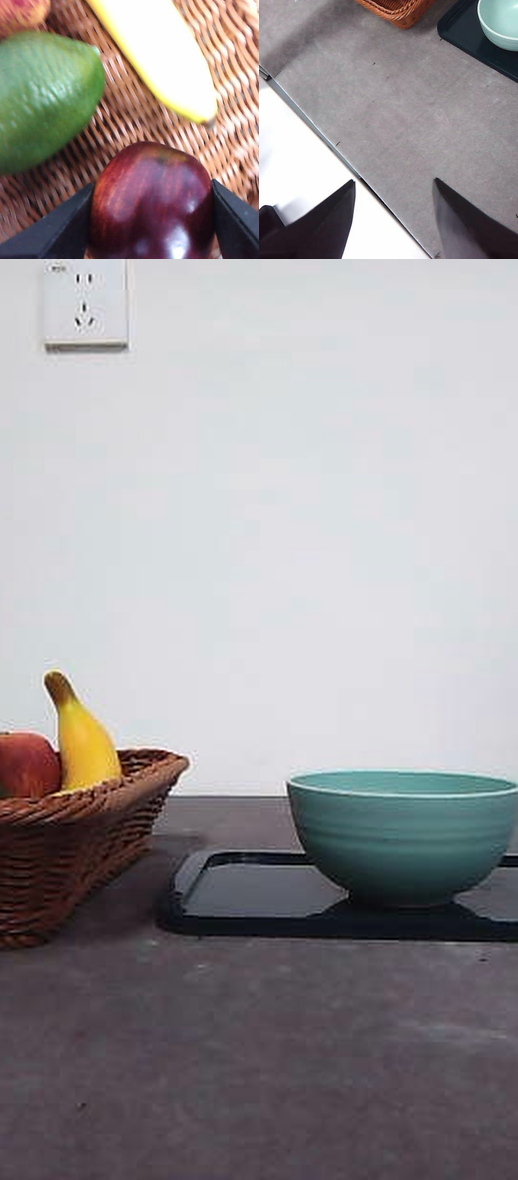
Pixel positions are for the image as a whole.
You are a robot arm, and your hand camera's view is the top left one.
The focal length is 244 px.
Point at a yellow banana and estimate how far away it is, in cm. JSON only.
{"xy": [159, 54], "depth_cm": 13.0}
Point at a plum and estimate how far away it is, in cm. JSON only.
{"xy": [151, 202], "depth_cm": 8.9}
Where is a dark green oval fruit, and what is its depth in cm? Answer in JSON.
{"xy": [29, 103], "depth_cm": 10.8}
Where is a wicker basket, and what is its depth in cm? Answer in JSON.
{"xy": [256, 107], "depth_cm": 14.8}
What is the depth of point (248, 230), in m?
0.077
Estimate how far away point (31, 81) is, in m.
0.107
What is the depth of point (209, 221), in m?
0.098
